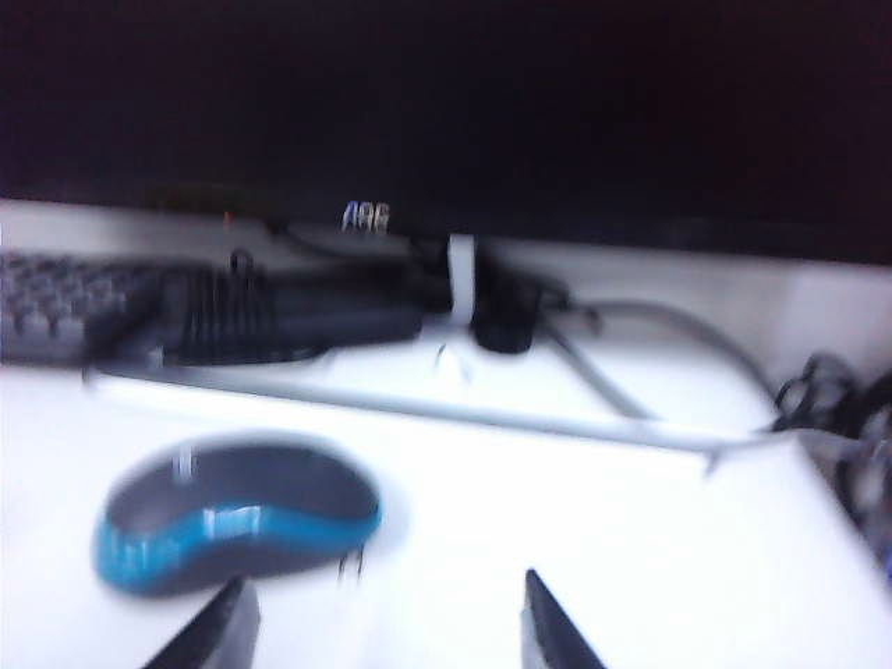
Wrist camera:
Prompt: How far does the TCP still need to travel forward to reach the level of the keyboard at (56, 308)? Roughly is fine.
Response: around 0.24 m

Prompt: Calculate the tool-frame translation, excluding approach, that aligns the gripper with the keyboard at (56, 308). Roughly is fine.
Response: left by 0.21 m, down by 0.09 m

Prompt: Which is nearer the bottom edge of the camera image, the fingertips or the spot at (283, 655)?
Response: the spot at (283, 655)

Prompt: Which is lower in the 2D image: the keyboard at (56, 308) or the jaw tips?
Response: the jaw tips

